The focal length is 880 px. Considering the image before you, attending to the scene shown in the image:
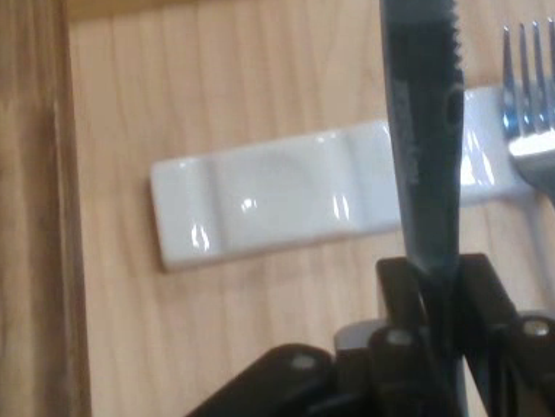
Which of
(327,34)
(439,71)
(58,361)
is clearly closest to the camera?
(439,71)

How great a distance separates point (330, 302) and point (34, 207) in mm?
141

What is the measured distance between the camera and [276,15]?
394 mm

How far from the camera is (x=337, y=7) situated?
0.393 metres

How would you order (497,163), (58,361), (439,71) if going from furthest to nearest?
(497,163) > (58,361) > (439,71)

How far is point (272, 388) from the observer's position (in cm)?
12.7

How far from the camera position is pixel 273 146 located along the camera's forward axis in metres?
0.361

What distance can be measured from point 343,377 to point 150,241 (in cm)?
24.9

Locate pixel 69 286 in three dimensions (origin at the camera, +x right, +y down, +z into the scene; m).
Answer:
(-0.063, 0.024, 0.269)

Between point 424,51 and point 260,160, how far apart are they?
21.1 cm

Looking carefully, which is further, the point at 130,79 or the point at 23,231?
the point at 130,79

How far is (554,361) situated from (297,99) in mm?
268

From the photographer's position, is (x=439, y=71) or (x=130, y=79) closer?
(x=439, y=71)

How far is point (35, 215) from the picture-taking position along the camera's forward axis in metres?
0.273

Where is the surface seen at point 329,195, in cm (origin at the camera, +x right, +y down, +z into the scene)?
(2.1, -0.5, 35.8)

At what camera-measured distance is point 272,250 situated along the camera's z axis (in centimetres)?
36.5

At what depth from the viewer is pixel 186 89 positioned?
39.0cm

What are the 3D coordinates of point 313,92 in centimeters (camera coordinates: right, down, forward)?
(1.6, -5.1, 38.6)

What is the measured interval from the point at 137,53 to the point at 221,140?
5.8 cm

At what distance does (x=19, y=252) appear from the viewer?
0.270m

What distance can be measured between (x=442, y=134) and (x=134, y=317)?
23.8 centimetres

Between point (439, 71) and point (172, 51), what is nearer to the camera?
point (439, 71)

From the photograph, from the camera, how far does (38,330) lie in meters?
0.263
